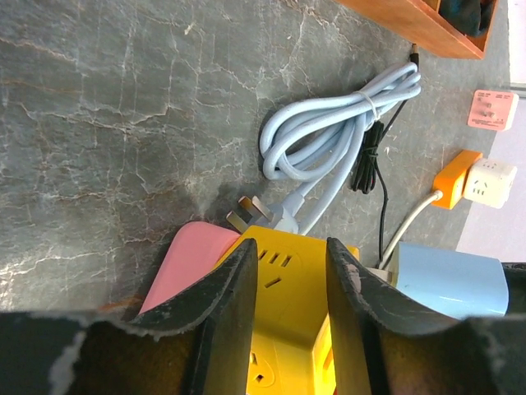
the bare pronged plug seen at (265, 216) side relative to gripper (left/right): left
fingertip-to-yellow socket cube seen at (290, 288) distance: 20 mm
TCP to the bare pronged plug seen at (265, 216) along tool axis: 43 mm
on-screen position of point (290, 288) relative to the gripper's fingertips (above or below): below
